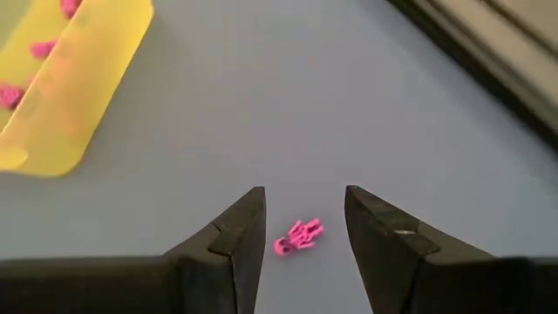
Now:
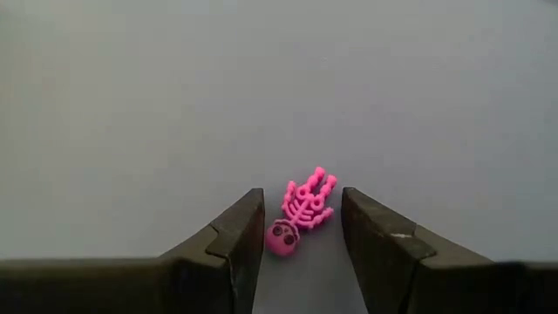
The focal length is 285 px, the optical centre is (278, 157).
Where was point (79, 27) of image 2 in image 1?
[216, 66]
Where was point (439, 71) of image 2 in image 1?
[420, 187]
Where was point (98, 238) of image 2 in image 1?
[191, 205]
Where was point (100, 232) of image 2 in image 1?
[193, 202]
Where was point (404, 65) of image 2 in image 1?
[400, 175]
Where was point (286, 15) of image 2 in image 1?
[343, 108]
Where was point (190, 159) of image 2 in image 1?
[251, 181]
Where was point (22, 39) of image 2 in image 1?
[182, 63]
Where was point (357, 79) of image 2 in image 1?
[366, 172]
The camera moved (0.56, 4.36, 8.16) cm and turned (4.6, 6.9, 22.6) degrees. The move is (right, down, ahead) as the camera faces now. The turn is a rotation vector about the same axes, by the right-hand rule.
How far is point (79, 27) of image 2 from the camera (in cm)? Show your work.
Same point in image 1: (216, 66)
Lens distortion: small
With the camera's turn undone = (216, 66) rotated by (-4.6, -6.9, -22.6) degrees = (154, 125)
Parallax in y = 125 - 27 = 98 px
Pixels from centre = 125 - 157 = -32 px
Depth = (focal length × move down - pixels from centre × move ahead) / parallax = (285 × 4.36 - (-32) × 8.16) / 98 = (1242.6 - (-261.12)) / 98 = 1503.72 / 98 = 15.3 cm
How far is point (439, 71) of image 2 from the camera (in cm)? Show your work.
Same point in image 1: (420, 187)
Lens distortion: small
With the camera's turn undone = (420, 187) rotated by (-4.6, -6.9, -22.6) degrees = (385, 160)
Parallax in y = 160 - 71 = 89 px
Pixels from centre = 160 - 157 = 3 px
Depth = (focal length × move down - pixels from centre × move ahead) / parallax = (285 × 4.36 - 3 × 8.16) / 89 = (1242.6 - 24.48) / 89 = 1218.12 / 89 = 13.7 cm
